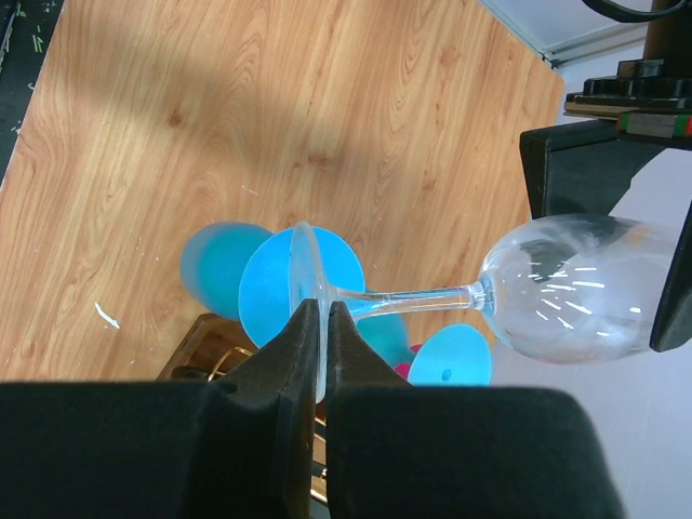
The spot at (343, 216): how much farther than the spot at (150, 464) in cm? 51.4
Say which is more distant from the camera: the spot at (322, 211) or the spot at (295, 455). spot at (322, 211)
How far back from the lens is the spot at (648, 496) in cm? 51.6
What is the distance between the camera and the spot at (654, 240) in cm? 18.0
